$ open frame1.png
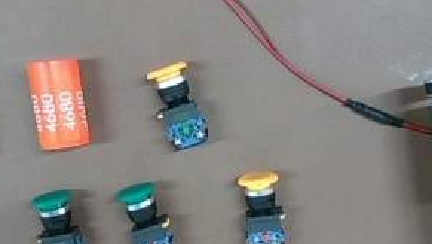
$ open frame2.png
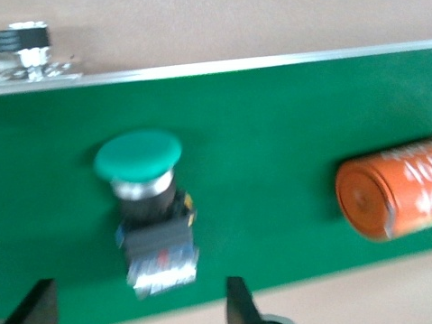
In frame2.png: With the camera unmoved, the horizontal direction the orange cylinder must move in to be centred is left.
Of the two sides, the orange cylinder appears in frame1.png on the left.
